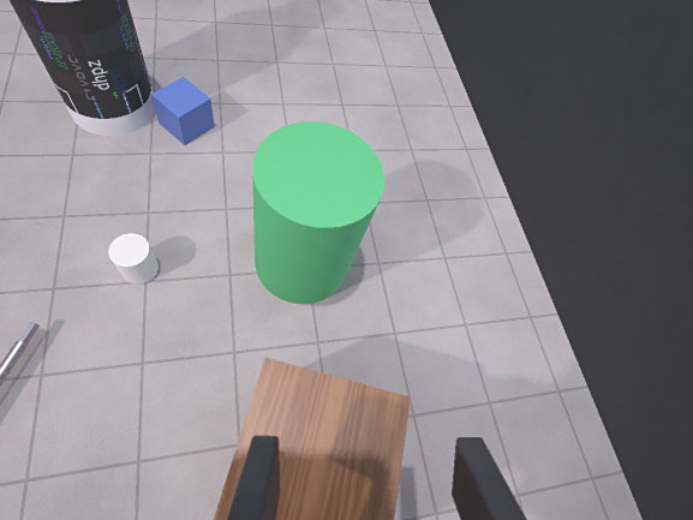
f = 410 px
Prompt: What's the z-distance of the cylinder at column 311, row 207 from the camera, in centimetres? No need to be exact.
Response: 16 centimetres

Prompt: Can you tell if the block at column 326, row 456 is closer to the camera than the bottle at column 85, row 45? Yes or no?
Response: yes

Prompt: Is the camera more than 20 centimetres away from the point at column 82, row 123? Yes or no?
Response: yes

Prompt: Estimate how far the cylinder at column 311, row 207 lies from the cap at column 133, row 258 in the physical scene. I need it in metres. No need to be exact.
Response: 0.10 metres

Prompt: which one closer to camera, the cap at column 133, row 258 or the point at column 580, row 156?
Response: the cap at column 133, row 258

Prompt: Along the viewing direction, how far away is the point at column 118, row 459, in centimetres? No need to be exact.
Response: 19 centimetres

